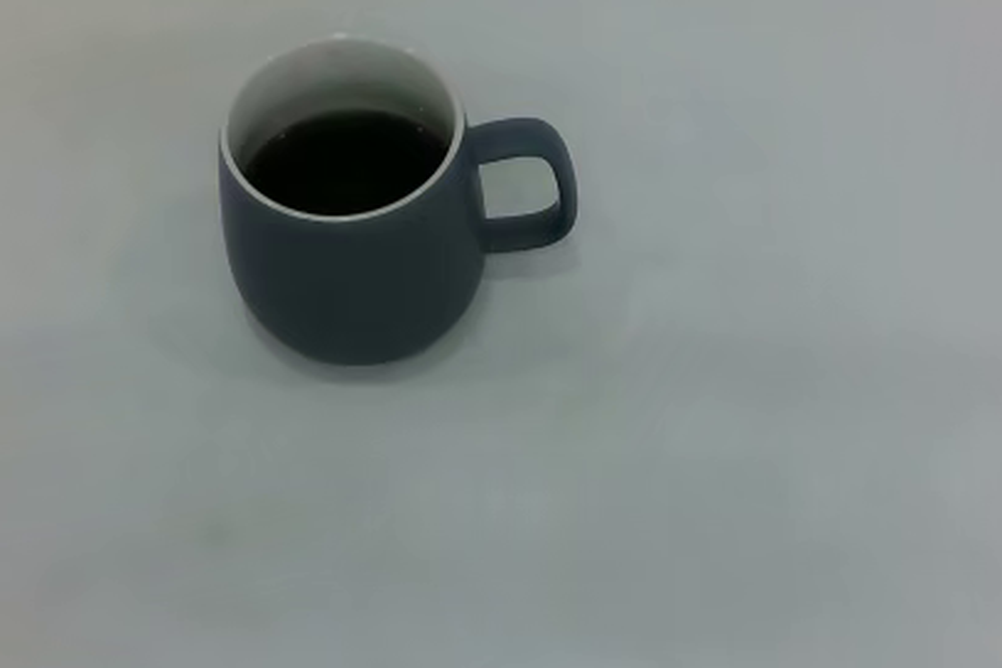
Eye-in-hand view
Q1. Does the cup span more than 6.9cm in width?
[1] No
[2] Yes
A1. 2

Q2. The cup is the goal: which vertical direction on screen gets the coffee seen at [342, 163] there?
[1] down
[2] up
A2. 1

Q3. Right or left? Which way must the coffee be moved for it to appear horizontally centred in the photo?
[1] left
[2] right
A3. 2

